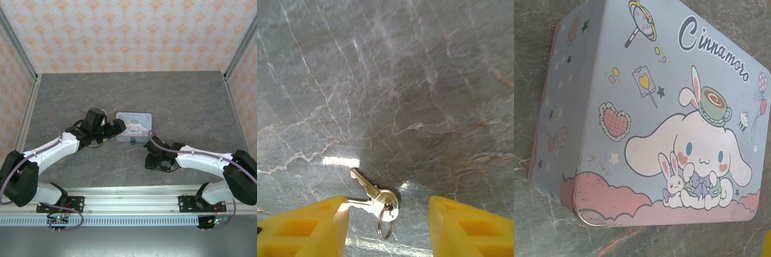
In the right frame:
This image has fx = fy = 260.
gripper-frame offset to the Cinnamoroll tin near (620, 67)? Left: 0.7 cm; up: 5.2 cm; forward: 5.8 cm.
